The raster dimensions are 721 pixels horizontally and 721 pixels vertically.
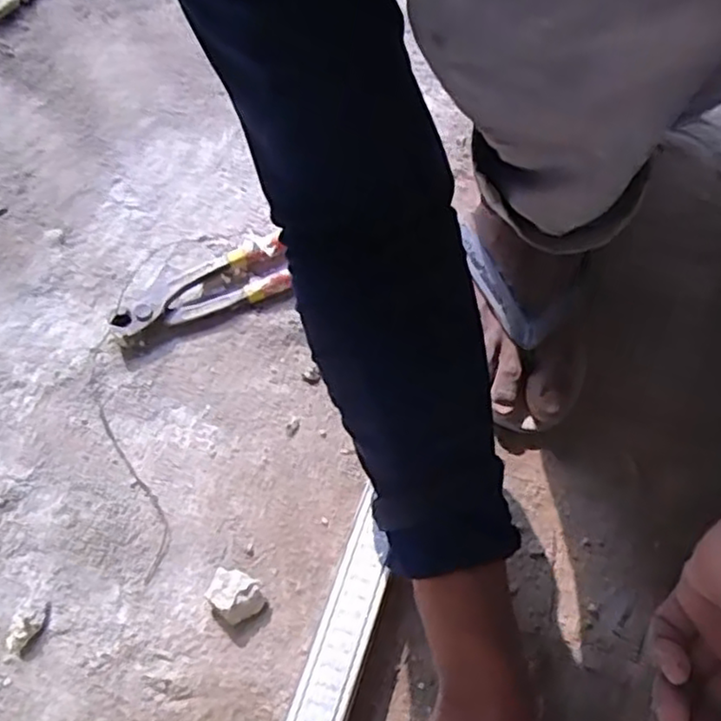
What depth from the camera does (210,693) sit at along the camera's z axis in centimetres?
41.0

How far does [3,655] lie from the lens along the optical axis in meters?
0.422

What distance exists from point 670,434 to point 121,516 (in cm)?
38.2

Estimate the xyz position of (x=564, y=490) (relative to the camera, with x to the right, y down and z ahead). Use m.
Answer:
(0.139, 0.088, 0.473)

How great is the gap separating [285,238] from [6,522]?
27.2 cm

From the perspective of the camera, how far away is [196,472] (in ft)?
1.556

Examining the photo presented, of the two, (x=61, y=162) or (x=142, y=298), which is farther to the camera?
(x=61, y=162)

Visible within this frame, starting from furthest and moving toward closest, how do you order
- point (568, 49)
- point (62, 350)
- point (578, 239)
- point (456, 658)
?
1. point (62, 350)
2. point (578, 239)
3. point (456, 658)
4. point (568, 49)

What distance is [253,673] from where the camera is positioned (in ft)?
1.364

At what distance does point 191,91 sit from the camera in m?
0.636

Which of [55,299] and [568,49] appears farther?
[55,299]

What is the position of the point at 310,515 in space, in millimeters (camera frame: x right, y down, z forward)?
(-33, 103, 460)

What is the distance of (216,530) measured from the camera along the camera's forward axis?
0.456m

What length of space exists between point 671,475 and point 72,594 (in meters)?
0.403

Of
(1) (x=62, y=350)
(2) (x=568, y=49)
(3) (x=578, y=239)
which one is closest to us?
(2) (x=568, y=49)

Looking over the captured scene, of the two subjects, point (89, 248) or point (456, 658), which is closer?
point (456, 658)

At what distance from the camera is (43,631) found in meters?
0.425

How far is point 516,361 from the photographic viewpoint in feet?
1.574

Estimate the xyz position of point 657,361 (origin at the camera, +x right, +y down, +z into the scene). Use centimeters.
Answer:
(22.2, 0.0, 52.1)

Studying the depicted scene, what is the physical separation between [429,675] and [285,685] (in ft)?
0.280

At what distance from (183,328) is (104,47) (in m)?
0.319

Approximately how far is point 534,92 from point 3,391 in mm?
428

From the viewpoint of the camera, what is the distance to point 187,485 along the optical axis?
470 mm
